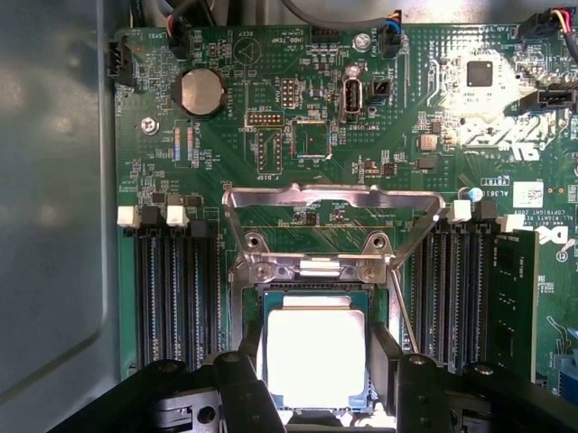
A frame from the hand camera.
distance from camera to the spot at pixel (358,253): 0.160 m
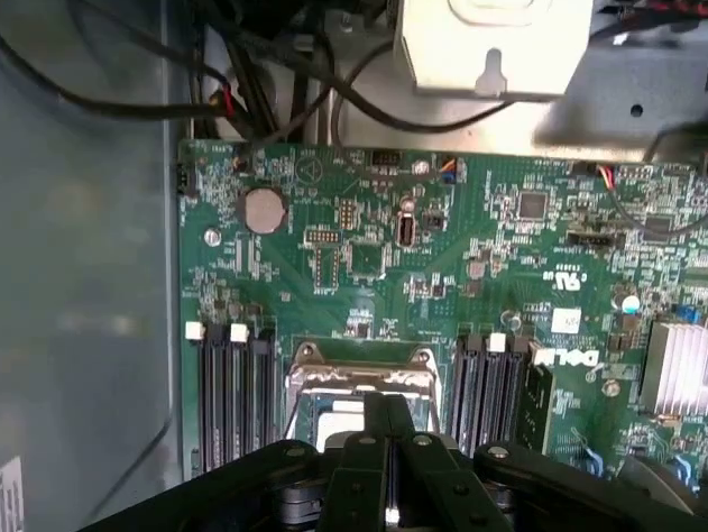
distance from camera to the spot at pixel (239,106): 0.191 m
